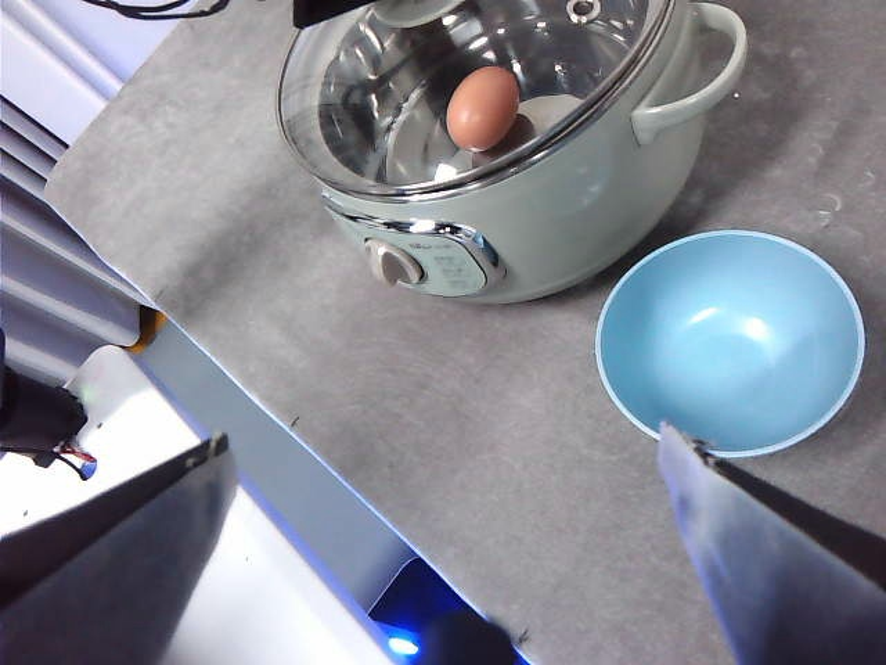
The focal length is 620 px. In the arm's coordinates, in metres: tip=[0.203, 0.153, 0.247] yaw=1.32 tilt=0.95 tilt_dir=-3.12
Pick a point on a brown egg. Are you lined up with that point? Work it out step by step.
Brown egg: at (483, 105)
Spot straight below the gripper: (609, 597)
Offset right in the image ≈ -0.033 m
Offset up in the image ≈ 0.275 m
Image right, in the arm's axes = (cos(yaw), sin(yaw)) = (cos(1.32), sin(1.32)) = (0.248, 0.969)
Image up, in the arm's axes = (-sin(yaw), cos(yaw)) = (-0.969, 0.248)
Move = offset right × image right + offset up × image up = -0.033 × (0.248, 0.969) + 0.275 × (-0.969, 0.248) = (-0.275, 0.036) m
New position = tip + move = (0.203, 0.153) + (-0.275, 0.036) = (-0.072, 0.189) m
Distance to move = √((-0.275)² + 0.036²) = 0.277 m
Lined up (within 0.02 m)? 0.277 ≥ 0.02, so no
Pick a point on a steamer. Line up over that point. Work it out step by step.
Steamer: at (553, 207)
Spot straight below the gripper: (609, 597)
Offset right in the image ≈ 0.007 m (as if seen from straight overhead; perspective puts the point's pixel left of the landing spot)
Offset up in the image ≈ 0.172 m
Image right, in the arm's axes = (cos(yaw), sin(yaw)) = (cos(1.32), sin(1.32)) = (0.248, 0.969)
Image up, in the arm's axes = (-sin(yaw), cos(yaw)) = (-0.969, 0.248)
Move = offset right × image right + offset up × image up = 0.007 × (0.248, 0.969) + 0.172 × (-0.969, 0.248) = (-0.165, 0.049) m
New position = tip + move = (0.203, 0.153) + (-0.165, 0.049) = (0.038, 0.202) m
Distance to move = √((-0.165)² + 0.049²) = 0.172 m
Lined up before moving (within 0.02 m)? 0.172 ≥ 0.02, so no
